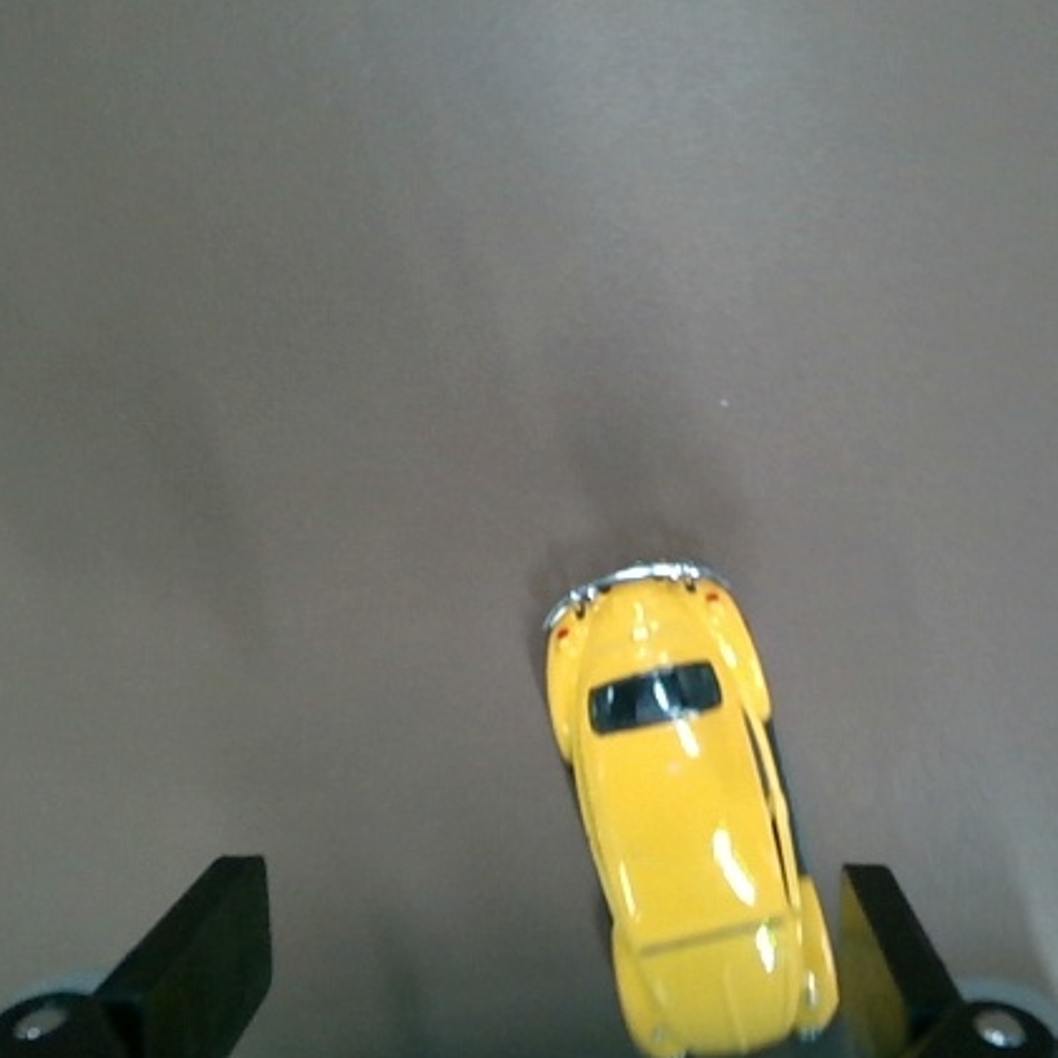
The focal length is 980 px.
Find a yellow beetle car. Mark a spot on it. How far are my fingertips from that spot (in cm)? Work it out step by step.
Where the fingertips would meet: pixel (562, 885), depth ≈ 16.4 cm
Yellow beetle car: pixel (657, 684), depth ≈ 19.8 cm
Ahead = object depth - fingertip depth = 19.8 - 16.4 = 3.4 cm
Right of the fingertips ≈ 1.7 cm
Down from the fingertips ≈ -2.9 cm
Total distance = sqrt(ahead^2 + right^2 + down^2) = sqrt(3.4^2 + 1.7^2 + (-2.9)^2) = 4.8 cm
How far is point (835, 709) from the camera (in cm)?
22.4
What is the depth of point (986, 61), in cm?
21.4
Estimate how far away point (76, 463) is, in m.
0.222
